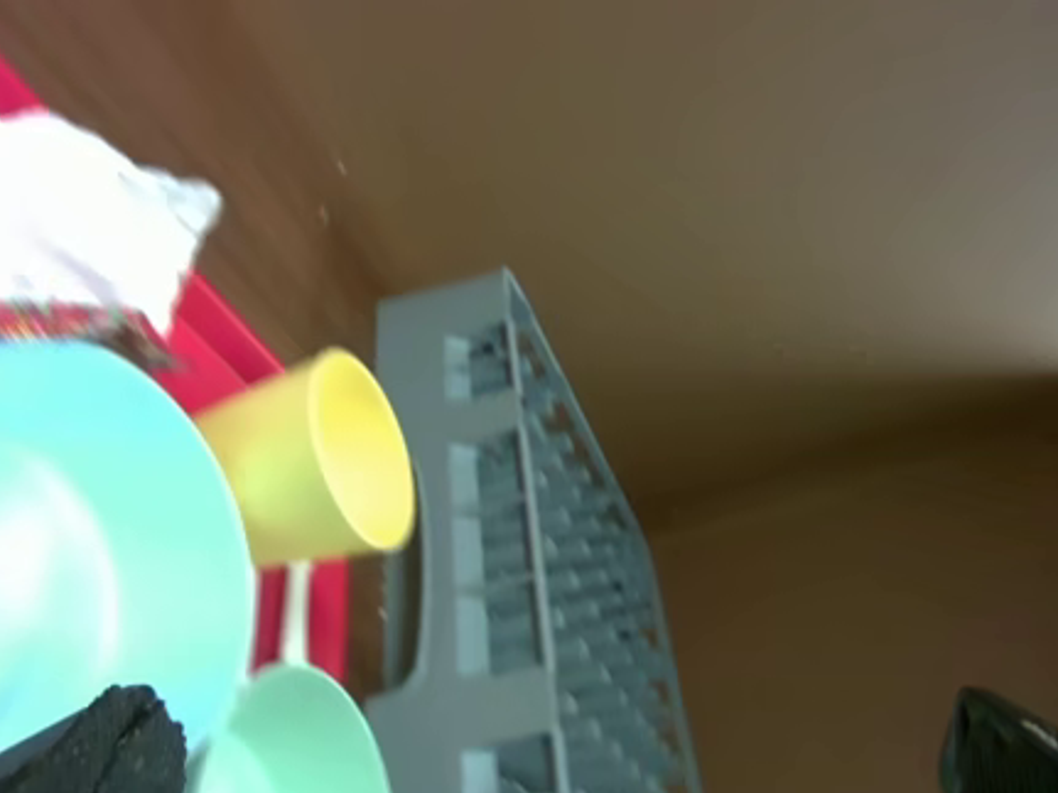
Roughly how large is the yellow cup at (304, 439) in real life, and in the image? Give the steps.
Physical size ≈ 6.8 cm
Edge pixels: (278, 375), (351, 552)
Size in the image = √((351 − 278)² + (552 − 375)²) = 191 px
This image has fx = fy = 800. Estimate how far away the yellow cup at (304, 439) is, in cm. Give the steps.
Depth = focal length × physical size ÷ size in the image = 800 × 6.8 ÷ 191 = 28.5 cm
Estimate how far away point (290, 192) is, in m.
0.509
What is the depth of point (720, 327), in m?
0.845
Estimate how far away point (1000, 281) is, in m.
0.851
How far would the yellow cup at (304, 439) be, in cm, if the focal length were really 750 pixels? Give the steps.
Depth = focal length × physical size ÷ size in the image = 750 × 6.8 ÷ 191 = 26.7 cm
